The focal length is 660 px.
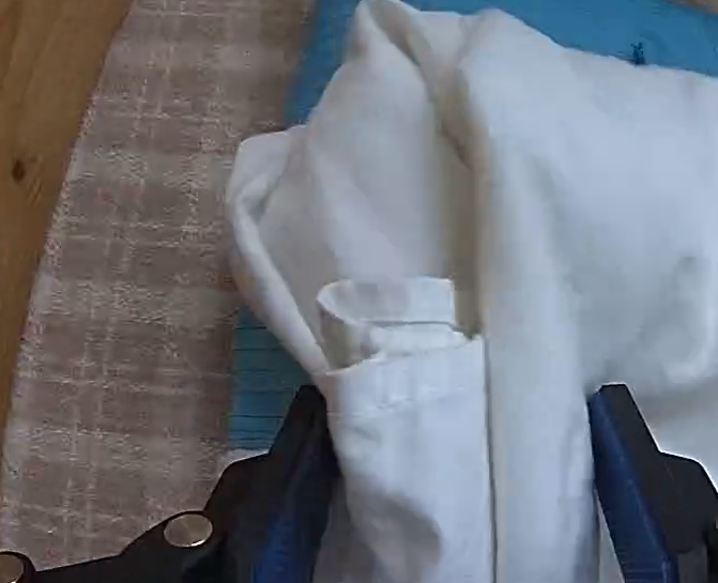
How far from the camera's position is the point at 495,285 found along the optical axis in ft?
0.320

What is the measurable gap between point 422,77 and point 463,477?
70 millimetres

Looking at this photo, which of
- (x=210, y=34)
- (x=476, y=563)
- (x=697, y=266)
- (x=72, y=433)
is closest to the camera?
(x=476, y=563)

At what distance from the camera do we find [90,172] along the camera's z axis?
18.1 centimetres

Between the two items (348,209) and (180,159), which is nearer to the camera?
(348,209)

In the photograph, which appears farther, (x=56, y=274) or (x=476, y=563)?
(x=56, y=274)

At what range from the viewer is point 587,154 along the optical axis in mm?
105

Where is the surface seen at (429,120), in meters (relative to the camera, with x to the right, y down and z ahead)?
(0.012, -0.029, 0.110)

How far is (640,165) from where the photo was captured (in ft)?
0.351

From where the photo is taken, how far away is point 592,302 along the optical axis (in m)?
0.104

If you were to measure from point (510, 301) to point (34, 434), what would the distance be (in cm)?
13.3

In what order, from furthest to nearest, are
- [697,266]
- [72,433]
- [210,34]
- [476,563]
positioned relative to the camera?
[210,34] > [72,433] > [697,266] > [476,563]

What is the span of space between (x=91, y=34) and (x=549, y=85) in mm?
142

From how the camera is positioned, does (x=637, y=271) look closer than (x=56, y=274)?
Yes

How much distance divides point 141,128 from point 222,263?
0.050 metres

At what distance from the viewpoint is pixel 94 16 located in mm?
179

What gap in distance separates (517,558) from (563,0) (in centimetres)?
15.9

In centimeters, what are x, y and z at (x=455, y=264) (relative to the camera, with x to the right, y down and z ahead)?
(1.5, -0.4, 10.2)

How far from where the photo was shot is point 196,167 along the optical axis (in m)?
0.185

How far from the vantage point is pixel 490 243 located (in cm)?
9.9

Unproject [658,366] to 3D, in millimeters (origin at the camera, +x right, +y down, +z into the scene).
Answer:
(52, 14, 107)

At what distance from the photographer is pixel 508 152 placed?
10.1cm

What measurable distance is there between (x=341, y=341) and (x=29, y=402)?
0.366ft
